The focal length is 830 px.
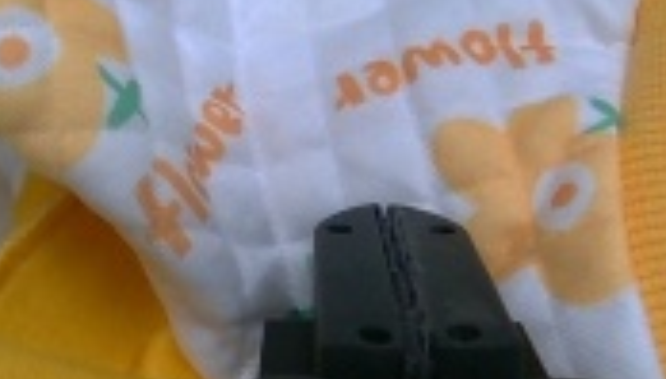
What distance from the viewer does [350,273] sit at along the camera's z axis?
9.0 centimetres

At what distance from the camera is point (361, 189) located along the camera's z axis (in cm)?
11.1

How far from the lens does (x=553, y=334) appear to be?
0.097m

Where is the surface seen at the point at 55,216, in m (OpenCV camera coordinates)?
(-0.035, 0.003, 0.103)

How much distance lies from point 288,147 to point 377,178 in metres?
0.013

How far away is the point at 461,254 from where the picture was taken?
0.304 feet

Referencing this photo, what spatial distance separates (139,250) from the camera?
0.099 m

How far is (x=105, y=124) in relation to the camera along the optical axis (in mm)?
97

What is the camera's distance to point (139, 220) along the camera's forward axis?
0.097 m

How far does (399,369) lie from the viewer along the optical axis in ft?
0.256

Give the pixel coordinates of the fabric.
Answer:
(269,24)

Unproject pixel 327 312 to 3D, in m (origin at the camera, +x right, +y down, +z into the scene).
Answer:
(-0.001, 0.012, 0.083)

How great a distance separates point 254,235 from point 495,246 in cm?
3.1
